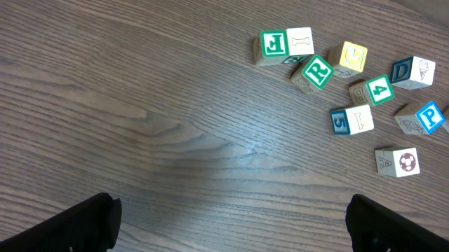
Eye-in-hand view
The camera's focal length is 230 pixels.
Should the hand be moved left or right to match up with the cropped cube at <412, 70>?
Answer:
Right
For the cropped cube at <412, 70>, give the up-or-down offset from the gripper's boresight in the wrist image.
Answer:
1.5 cm up
How far past the fingertips, in the pointing direction, is the cropped cube at <412, 70>?
Answer:
Approx. 20.0 cm
